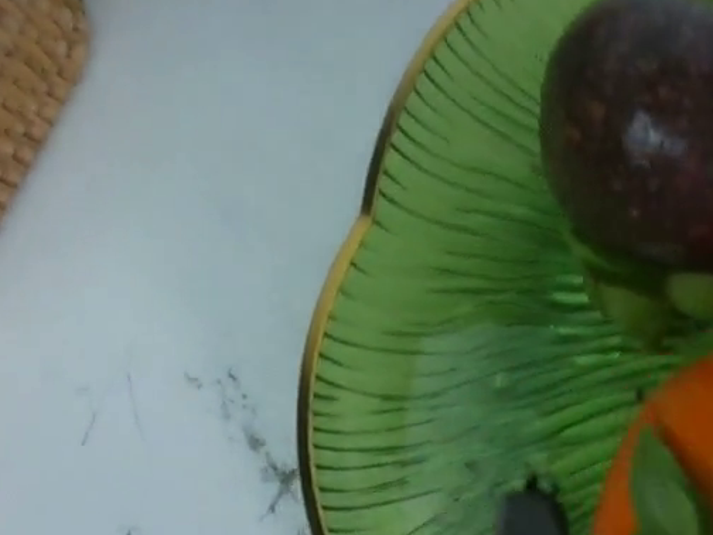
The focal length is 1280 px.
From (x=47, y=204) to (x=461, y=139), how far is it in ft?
0.401

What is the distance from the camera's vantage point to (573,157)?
23.6 cm

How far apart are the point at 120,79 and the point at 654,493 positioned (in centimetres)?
19.9

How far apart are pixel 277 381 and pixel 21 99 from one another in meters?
0.095

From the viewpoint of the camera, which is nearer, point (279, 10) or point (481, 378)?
point (481, 378)

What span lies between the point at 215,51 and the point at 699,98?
6.15 inches

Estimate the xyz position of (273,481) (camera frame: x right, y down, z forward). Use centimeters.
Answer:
(-1.9, 4.9, 29.5)

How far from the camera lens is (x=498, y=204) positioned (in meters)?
0.276

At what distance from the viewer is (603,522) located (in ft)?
0.732

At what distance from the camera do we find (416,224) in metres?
0.270

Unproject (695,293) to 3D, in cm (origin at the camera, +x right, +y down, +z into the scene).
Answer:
(6.5, 0.5, 24.3)

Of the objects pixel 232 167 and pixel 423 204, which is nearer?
pixel 423 204

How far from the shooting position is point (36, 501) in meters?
0.310

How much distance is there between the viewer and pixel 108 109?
0.343 metres

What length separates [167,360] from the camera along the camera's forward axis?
31.3 cm

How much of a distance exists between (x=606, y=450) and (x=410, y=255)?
60mm

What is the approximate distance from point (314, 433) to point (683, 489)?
8.3cm

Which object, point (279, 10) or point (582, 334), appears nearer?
point (582, 334)

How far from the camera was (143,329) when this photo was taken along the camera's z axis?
318 mm

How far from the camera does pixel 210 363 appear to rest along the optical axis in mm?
309

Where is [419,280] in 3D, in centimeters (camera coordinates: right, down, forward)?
(1.3, 0.3, 27.1)
